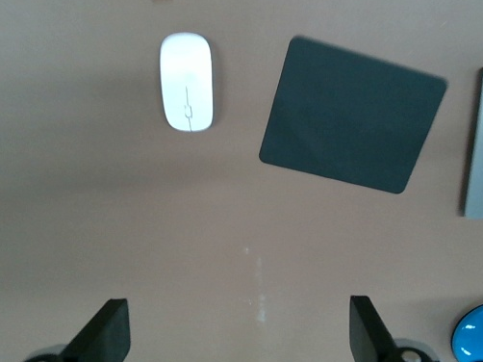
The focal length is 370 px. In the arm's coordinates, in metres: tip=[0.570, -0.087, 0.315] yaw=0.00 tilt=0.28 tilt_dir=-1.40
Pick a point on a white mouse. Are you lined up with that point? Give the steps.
White mouse: at (186, 63)
Spot straight below the gripper: (243, 120)
Gap right in the image ≈ -0.063 m
Gap up in the image ≈ 0.073 m
Image right, in the arm's axes = (cos(yaw), sin(yaw)) = (cos(0.00), sin(0.00)) = (1.000, 0.000)
Image up, in the arm's axes = (-sin(yaw), cos(yaw)) = (0.000, 1.000)
Move = gap right × image right + gap up × image up = -0.063 × (1.000, 0.000) + 0.073 × (0.000, 1.000) = (-0.063, 0.073) m
New position = tip + move = (0.570, -0.087) + (-0.063, 0.073) = (0.507, -0.014) m
Length of the move = √((-0.063)² + 0.073²) = 0.096 m
Lined up (within 0.02 m)? 0.096 ≥ 0.02, so no
